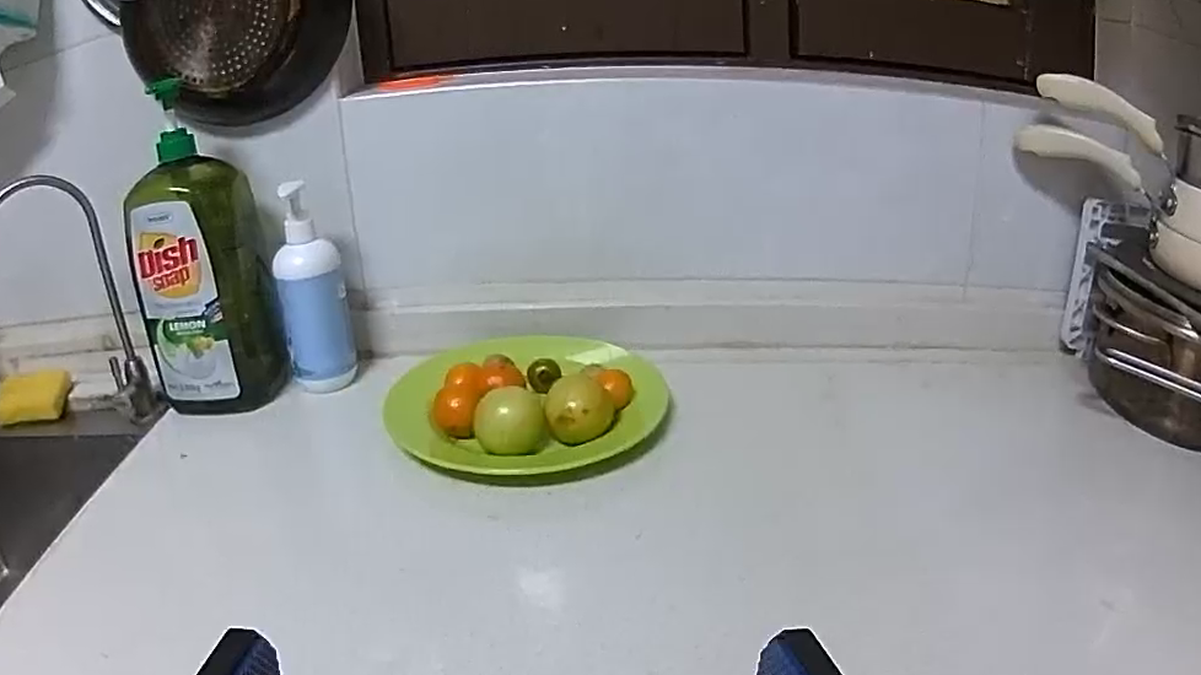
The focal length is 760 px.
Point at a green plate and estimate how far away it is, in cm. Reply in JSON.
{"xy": [408, 406], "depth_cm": 59.8}
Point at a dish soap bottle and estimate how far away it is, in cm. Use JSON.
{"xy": [189, 212], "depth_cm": 55.1}
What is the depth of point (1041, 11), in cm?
55.0
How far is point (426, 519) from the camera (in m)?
0.494
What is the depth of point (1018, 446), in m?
0.511
